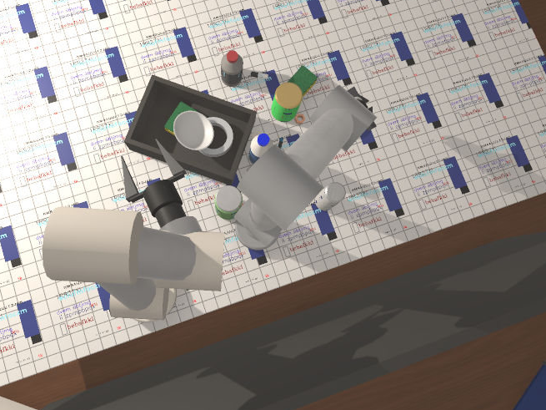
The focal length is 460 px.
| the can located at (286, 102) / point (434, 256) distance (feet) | 3.5 |
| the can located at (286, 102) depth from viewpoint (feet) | 4.0 |
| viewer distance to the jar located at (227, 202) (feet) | 3.7 |
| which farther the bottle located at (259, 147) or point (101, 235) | bottle located at (259, 147) |
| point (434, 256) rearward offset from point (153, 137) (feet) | 2.2 |
